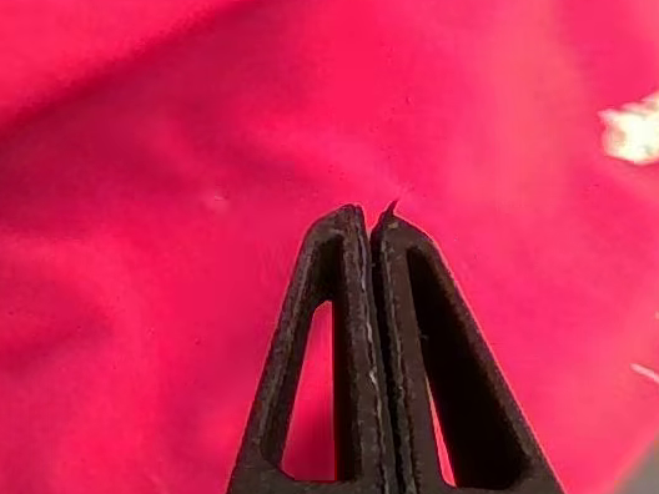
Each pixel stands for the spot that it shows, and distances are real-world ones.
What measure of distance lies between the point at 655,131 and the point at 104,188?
0.399 feet

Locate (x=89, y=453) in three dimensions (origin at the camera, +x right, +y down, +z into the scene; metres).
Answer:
(-0.037, 0.032, 0.122)

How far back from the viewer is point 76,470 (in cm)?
12.1

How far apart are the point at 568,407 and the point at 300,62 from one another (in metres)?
0.089

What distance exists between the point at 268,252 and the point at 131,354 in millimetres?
29

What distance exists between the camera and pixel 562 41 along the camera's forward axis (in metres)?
0.169

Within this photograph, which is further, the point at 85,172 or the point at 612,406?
the point at 612,406

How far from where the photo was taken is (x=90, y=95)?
12.5 cm

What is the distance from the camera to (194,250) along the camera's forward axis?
0.134 m

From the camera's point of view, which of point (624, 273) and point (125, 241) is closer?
point (125, 241)

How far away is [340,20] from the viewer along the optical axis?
0.146 meters

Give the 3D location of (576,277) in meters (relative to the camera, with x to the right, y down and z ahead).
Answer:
(0.050, 0.006, 0.170)

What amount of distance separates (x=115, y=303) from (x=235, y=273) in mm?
20

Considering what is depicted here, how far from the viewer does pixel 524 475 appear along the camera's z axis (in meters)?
0.087

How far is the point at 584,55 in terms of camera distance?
0.172 m

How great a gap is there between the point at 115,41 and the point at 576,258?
0.102 meters

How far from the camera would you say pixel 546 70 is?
166 mm

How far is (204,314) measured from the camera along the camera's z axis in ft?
0.434

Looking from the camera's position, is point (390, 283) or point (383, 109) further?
point (383, 109)

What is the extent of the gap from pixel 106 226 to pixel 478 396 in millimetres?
65

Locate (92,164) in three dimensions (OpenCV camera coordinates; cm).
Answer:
(-3.8, -1.3, 12.7)
